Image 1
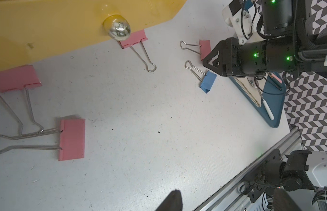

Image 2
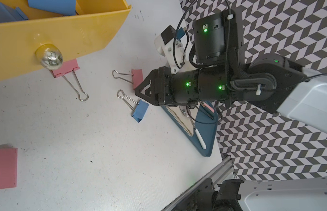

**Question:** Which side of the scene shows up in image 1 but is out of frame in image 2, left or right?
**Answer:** Left

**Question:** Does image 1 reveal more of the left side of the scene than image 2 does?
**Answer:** Yes

